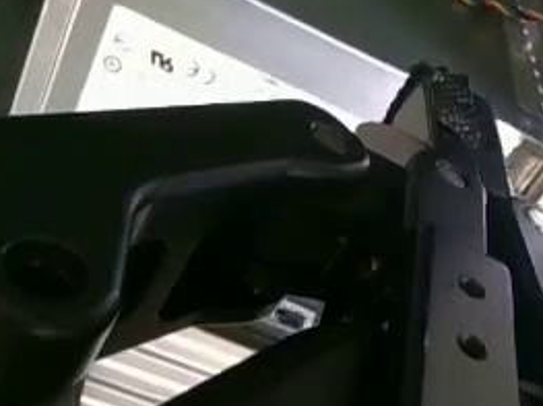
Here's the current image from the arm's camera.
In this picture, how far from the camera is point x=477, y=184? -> 4.7 inches
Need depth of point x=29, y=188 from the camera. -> 3.2 inches
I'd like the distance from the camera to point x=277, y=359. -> 3.2 inches
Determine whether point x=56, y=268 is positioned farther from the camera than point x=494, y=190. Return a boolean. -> false
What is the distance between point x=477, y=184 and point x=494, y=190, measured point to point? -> 0.3 inches
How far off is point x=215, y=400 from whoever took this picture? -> 2.9 inches
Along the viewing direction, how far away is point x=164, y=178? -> 3.6 inches
